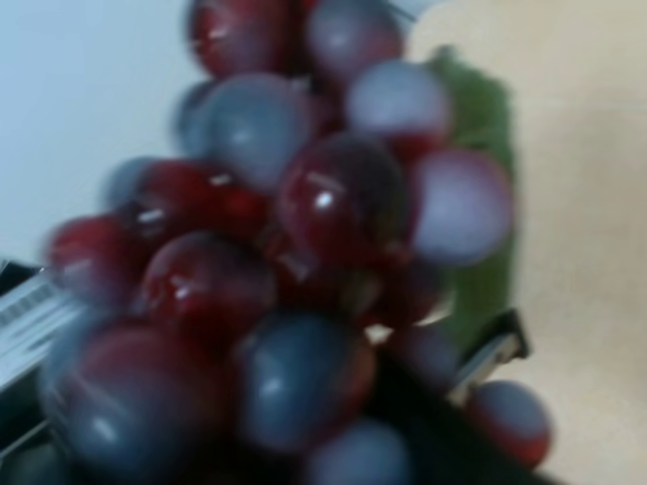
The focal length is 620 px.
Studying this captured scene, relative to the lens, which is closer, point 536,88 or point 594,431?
point 594,431

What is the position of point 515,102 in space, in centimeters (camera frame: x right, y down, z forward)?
(15.0, -12.4, 50.4)

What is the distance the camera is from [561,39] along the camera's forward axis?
1.591ft

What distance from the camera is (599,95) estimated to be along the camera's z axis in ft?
1.43

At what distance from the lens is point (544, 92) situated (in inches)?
18.96

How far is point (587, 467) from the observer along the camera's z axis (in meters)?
0.36

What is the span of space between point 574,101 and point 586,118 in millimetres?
22

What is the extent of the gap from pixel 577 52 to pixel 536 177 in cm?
9.9

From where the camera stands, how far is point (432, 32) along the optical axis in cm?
63.0

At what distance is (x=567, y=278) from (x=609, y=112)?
0.386ft

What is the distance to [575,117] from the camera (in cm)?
44.8

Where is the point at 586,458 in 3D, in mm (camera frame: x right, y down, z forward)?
(149, 117, 362)

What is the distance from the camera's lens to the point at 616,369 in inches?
14.42

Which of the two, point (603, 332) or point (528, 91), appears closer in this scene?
point (603, 332)

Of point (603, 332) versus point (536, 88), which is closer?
point (603, 332)

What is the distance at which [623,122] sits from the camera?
0.41m

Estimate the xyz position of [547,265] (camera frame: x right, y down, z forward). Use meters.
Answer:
(0.150, 0.007, 0.428)

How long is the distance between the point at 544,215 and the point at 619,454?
16.9 cm

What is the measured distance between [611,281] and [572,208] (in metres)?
0.06

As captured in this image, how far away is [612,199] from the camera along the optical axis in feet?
1.32

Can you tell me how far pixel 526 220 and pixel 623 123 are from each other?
0.294 feet
